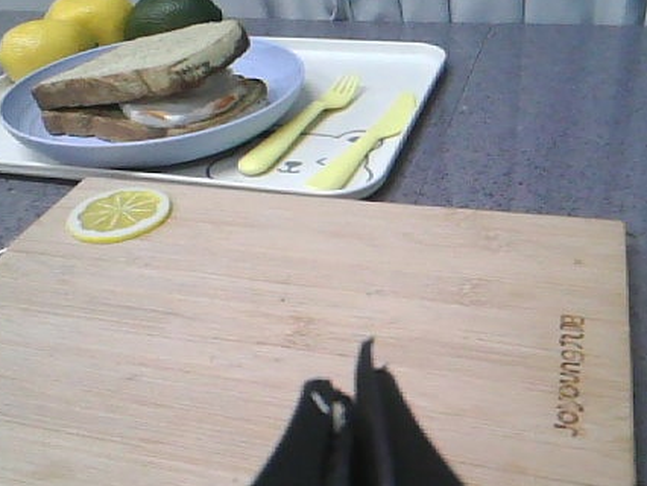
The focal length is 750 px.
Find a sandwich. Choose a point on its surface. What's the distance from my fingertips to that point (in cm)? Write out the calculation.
Where the fingertips would meet: at (356, 433), depth ≈ 11.7 cm
Sandwich: at (164, 85), depth ≈ 48.9 cm
Forward = object depth - fingertip depth = 48.9 - 11.7 = 37.2 cm
Right of the fingertips ≈ -11.5 cm
Down from the fingertips ≈ -12.5 cm
Distance = √(forward² + right² + down²) = √(37.2² + (-11.5)² + (-12.5)²) = 40.9 cm
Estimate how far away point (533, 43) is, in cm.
68.3
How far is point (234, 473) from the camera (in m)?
0.278
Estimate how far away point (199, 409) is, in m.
0.307
